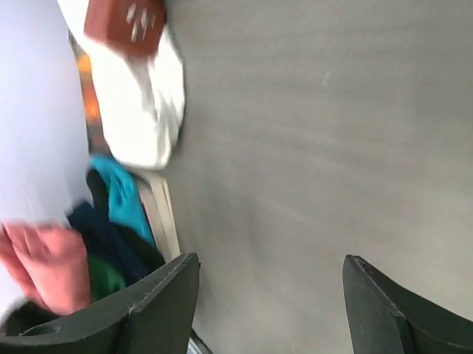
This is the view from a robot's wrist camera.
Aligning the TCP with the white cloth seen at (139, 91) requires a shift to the left.
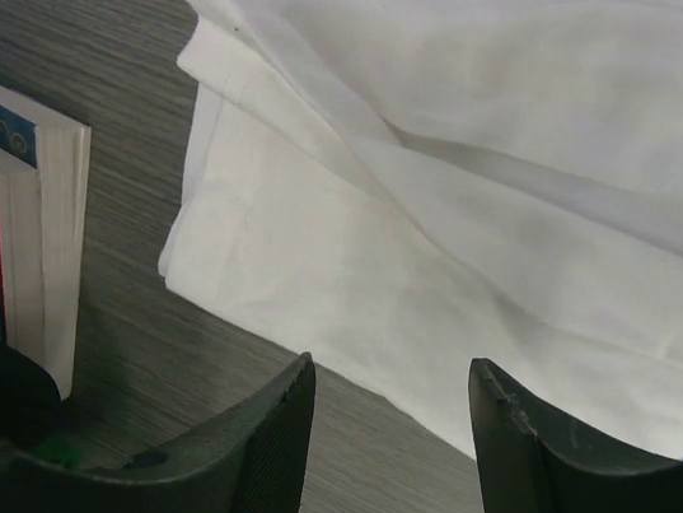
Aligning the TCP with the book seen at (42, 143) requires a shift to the left.
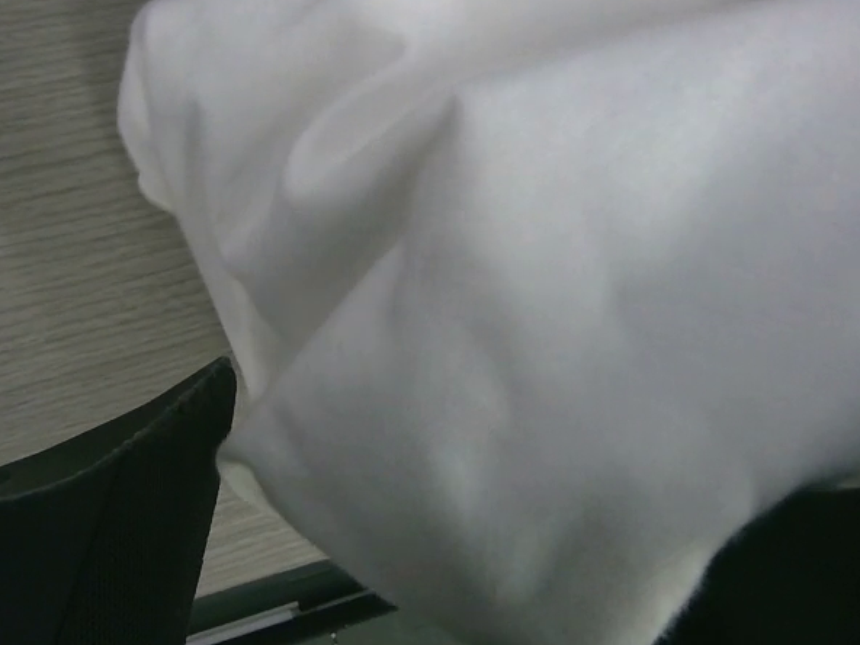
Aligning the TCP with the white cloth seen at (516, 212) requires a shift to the right.
